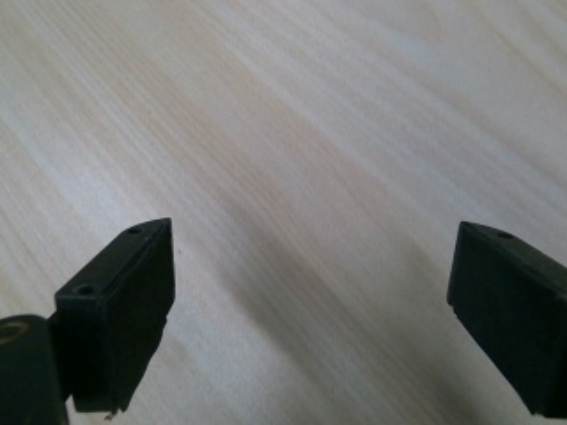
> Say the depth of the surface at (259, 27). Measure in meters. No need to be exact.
0.14 meters.
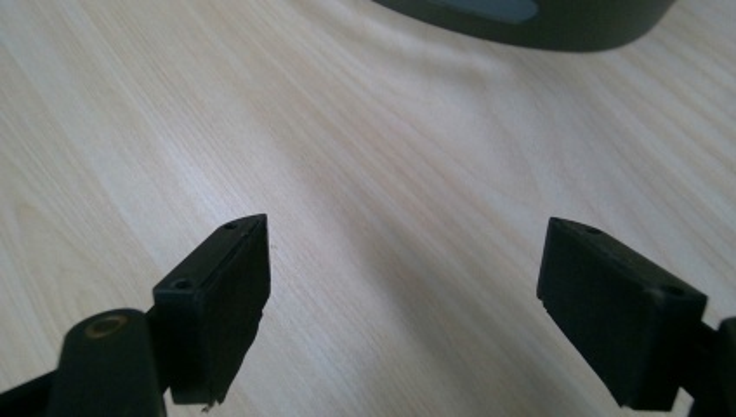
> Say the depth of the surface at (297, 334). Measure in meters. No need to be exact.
0.15 meters.
